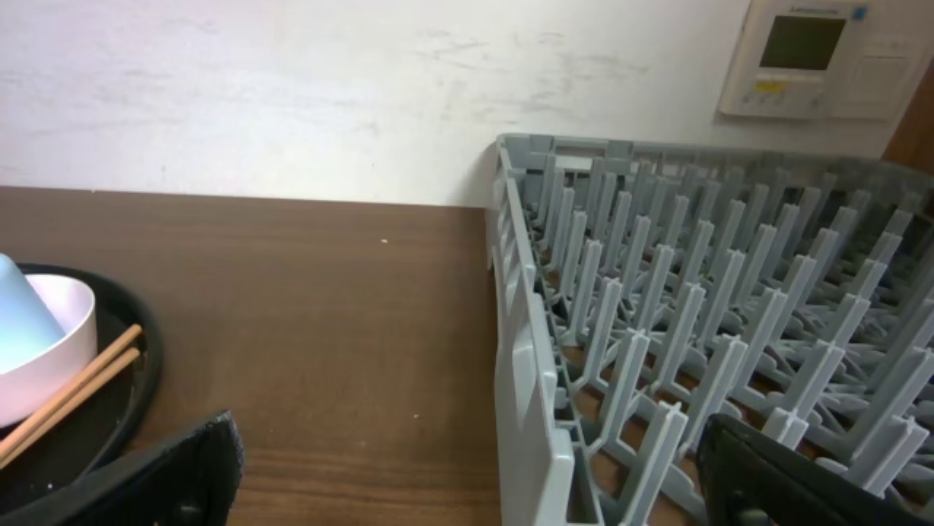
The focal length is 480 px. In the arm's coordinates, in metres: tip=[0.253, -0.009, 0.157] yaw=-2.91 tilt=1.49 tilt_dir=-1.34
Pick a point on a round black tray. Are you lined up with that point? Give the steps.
Round black tray: pixel (89, 437)
Where the gripper would land, going straight down: below the picture
Error right in the picture ≈ -0.217 m
Error up in the picture ≈ 0.126 m
Picture right, in the arm's axes = (cos(yaw), sin(yaw)) = (cos(-2.91), sin(-2.91)) = (-0.973, -0.230)
Picture up, in the arm's axes = (-sin(yaw), cos(yaw)) = (0.230, -0.973)
Move = error right * picture right + error up * picture up = -0.217 * (-0.973, -0.230) + 0.126 * (0.230, -0.973) = (0.240, -0.073) m
New position = tip + move = (0.253, -0.009) + (0.240, -0.073) = (0.493, -0.082) m
Length of the move = sqrt(0.240^2 + (-0.073)^2) = 0.251 m
Lined up (within 0.02 m)? 0.251 >= 0.02, so no
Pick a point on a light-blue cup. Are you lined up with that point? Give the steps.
Light-blue cup: pixel (31, 330)
Where the gripper would land, going straight down: below the picture
Error right in the picture ≈ -0.264 m
Error up in the picture ≈ 0.165 m
Picture right, in the arm's axes = (cos(yaw), sin(yaw)) = (cos(-2.91), sin(-2.91)) = (-0.973, -0.230)
Picture up, in the arm's axes = (-sin(yaw), cos(yaw)) = (0.230, -0.973)
Move = error right * picture right + error up * picture up = -0.264 * (-0.973, -0.230) + 0.165 * (0.230, -0.973) = (0.295, -0.100) m
New position = tip + move = (0.253, -0.009) + (0.295, -0.100) = (0.548, -0.109) m
Length of the move = sqrt(0.295^2 + (-0.100)^2) = 0.311 m
Lined up (within 0.02 m)? 0.311 >= 0.02, so no
